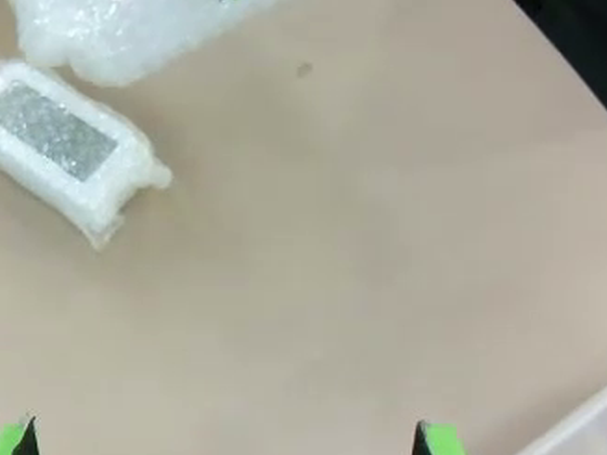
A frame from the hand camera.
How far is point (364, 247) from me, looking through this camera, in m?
It's roughly 0.51m from the lens.
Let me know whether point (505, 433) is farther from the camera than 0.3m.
yes
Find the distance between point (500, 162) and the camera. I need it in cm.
Around 54cm.
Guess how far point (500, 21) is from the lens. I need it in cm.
About 60cm from the camera.
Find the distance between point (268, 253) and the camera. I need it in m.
It's roughly 0.51m from the lens.
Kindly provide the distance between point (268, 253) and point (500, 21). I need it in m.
I get 0.32m.
